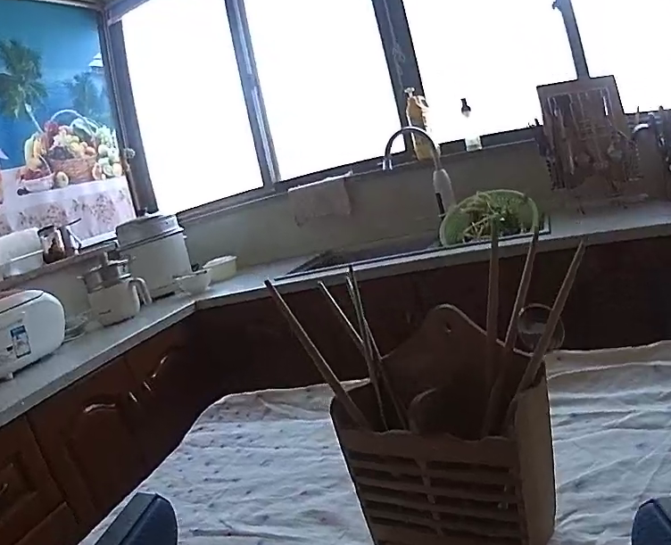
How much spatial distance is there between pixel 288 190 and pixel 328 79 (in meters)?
0.50

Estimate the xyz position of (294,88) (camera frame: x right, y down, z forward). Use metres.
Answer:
(-0.183, -0.779, 2.240)

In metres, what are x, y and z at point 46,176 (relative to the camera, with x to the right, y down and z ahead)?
(-1.185, -0.419, 2.012)

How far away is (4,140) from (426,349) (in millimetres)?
2046

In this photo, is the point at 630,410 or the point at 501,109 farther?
the point at 501,109

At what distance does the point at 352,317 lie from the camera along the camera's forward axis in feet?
4.97

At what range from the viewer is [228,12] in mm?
2234

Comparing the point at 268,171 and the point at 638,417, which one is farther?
the point at 268,171

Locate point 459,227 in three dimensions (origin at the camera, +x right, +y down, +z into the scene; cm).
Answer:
(37.5, -13.9, 164.0)

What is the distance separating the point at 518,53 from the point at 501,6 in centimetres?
20.4

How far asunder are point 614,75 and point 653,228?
83.3 cm

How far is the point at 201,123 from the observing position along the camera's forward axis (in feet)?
7.89

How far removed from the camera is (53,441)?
111.5 centimetres

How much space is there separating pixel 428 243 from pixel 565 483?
52.64 inches

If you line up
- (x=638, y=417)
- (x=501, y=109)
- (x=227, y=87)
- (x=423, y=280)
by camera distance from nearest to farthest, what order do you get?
(x=638, y=417), (x=423, y=280), (x=501, y=109), (x=227, y=87)

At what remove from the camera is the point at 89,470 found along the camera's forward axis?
1185mm

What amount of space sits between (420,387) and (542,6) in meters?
1.91

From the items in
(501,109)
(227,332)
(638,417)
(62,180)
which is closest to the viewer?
(638,417)

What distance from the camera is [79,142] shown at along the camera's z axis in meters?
2.21

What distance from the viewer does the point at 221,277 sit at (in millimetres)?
1970

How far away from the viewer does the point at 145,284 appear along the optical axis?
69.59 inches

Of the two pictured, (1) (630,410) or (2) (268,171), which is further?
(2) (268,171)

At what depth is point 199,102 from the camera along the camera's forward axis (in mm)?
2388
